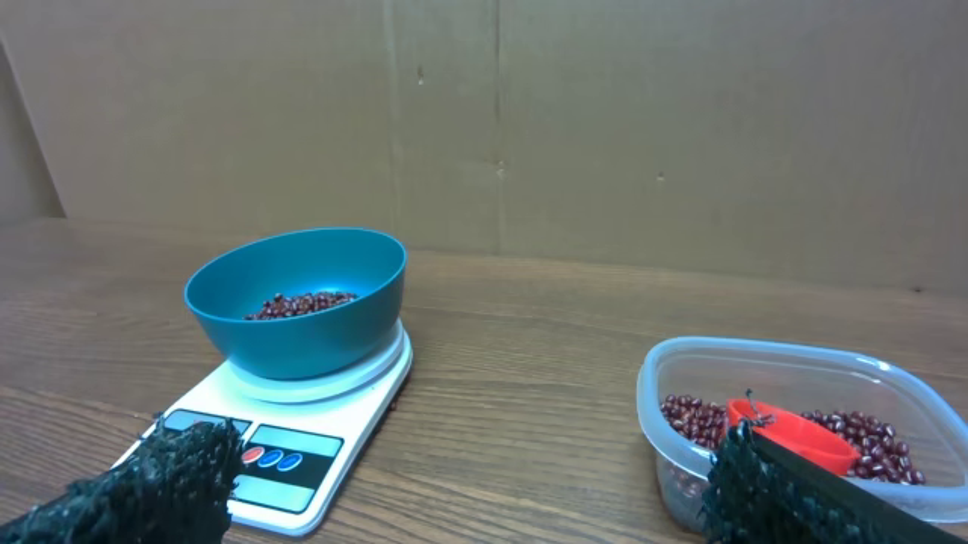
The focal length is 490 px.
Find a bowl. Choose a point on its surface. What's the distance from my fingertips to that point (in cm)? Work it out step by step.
Where the fingertips would meet: pixel (479, 449), depth ≈ 9.5 cm
Bowl: pixel (321, 259), depth ≈ 46.5 cm
Ahead = object depth - fingertip depth = 46.5 - 9.5 = 37.0 cm
Right of the fingertips ≈ -15.0 cm
Down from the fingertips ≈ -4.5 cm
Distance = √(ahead² + right² + down²) = √(37.0² + (-15.0)² + (-4.5)²) = 40.2 cm
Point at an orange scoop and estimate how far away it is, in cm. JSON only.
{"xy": [791, 431], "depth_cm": 28.6}
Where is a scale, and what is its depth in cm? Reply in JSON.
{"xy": [307, 422], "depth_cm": 34.2}
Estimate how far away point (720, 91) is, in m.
0.514
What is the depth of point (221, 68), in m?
0.671
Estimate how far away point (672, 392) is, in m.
0.329
